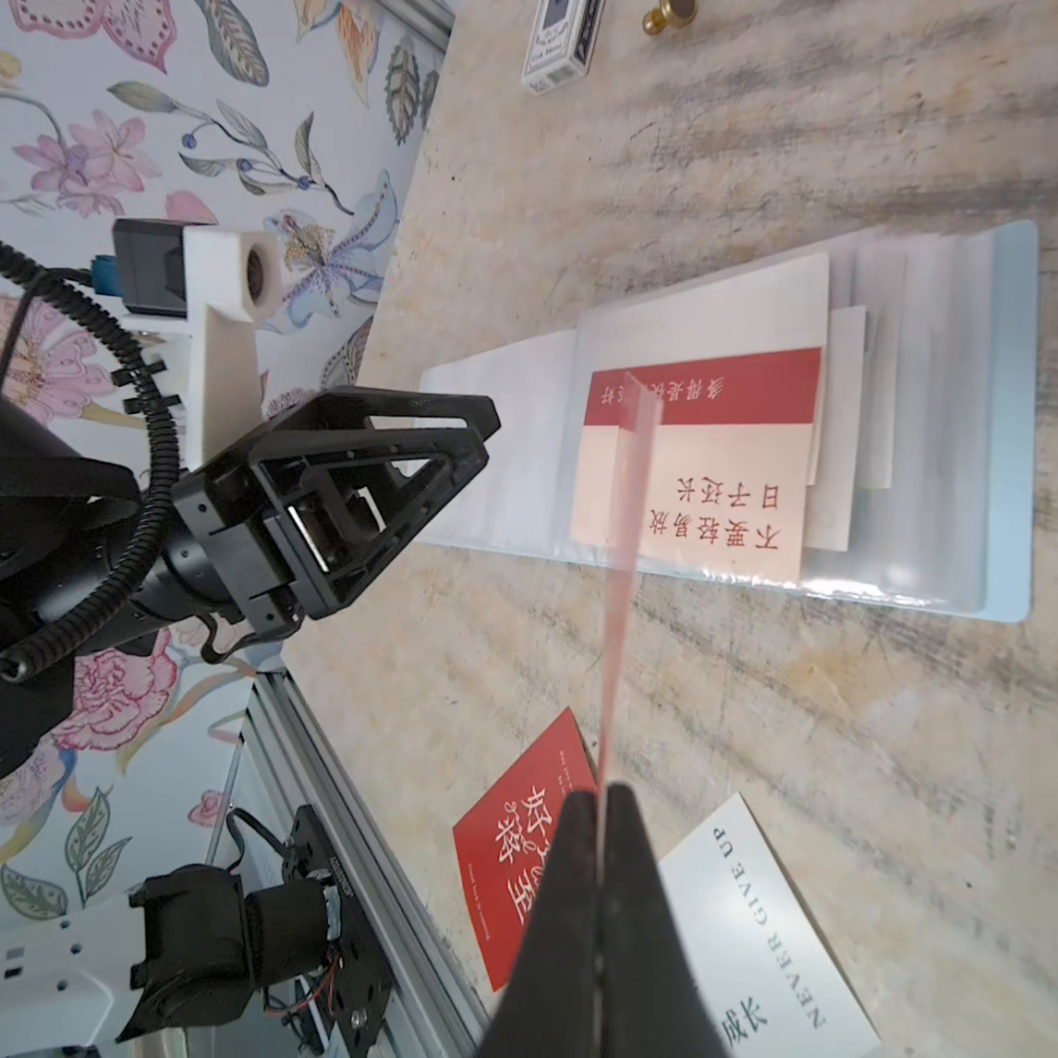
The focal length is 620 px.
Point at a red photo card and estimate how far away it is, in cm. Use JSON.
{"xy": [501, 833], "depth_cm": 39.5}
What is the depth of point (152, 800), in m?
0.714
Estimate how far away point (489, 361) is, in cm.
49.9
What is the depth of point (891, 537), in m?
0.244
